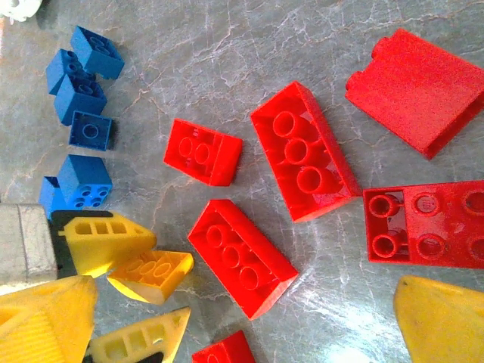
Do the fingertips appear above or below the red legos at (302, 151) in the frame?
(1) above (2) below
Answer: 2
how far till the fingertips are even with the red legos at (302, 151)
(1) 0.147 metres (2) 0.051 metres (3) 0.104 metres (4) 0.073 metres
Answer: 4
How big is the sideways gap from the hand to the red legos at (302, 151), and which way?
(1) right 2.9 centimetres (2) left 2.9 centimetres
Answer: 1
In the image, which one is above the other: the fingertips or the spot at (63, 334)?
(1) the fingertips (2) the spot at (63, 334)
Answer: 1
